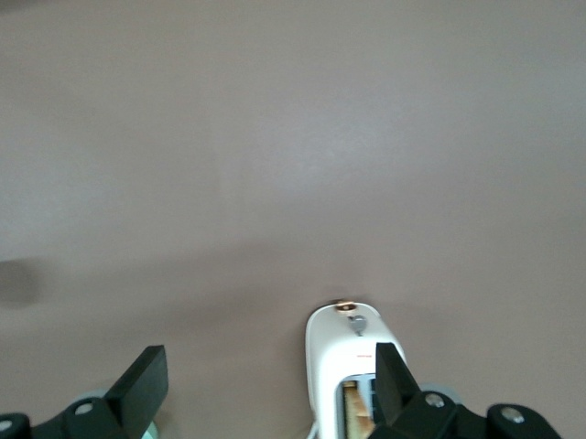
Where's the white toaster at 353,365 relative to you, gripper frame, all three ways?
0.097 metres right, then 0.184 metres down, then 0.318 metres forward
